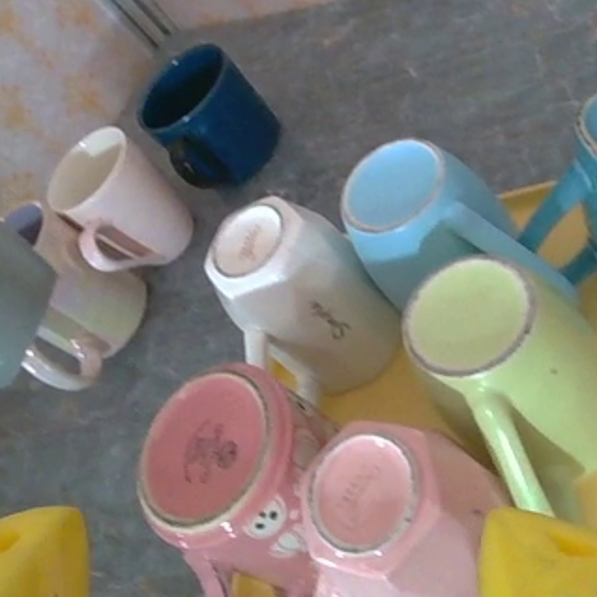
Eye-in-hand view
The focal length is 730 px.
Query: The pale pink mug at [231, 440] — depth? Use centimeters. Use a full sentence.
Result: Relative to the camera, the pale pink mug at [231, 440] sits at a depth of 32.4 centimeters.
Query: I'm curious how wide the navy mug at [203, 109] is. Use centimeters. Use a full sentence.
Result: The breadth of the navy mug at [203, 109] is about 11.8 centimeters.
